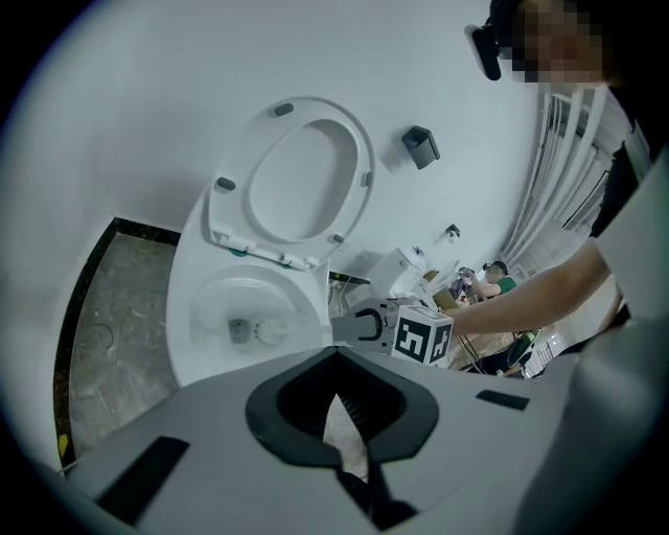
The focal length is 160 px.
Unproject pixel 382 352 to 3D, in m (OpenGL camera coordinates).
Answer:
(0.088, -0.151, -0.258)

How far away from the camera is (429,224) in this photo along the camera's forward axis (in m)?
1.21

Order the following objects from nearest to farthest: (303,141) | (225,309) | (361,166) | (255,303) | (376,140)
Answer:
(303,141) < (361,166) < (225,309) < (255,303) < (376,140)

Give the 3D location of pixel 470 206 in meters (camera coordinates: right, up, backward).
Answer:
(1.345, 0.613, -1.193)

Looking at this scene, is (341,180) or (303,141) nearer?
(303,141)

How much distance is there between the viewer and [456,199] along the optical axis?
1062 mm

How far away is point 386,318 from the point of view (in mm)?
258

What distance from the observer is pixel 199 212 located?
0.27 meters

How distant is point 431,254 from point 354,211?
1671mm

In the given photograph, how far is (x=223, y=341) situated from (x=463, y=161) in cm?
158.2

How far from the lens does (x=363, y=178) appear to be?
1.270ft

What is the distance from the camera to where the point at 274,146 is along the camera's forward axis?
26.8cm

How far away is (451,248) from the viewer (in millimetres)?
1769

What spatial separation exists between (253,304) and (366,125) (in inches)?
32.08

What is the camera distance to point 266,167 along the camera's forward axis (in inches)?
11.56

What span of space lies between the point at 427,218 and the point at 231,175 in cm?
134.0

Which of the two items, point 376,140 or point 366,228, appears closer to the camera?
point 376,140

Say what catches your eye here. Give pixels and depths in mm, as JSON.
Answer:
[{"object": "black box", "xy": [420, 147], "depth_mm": 553}]
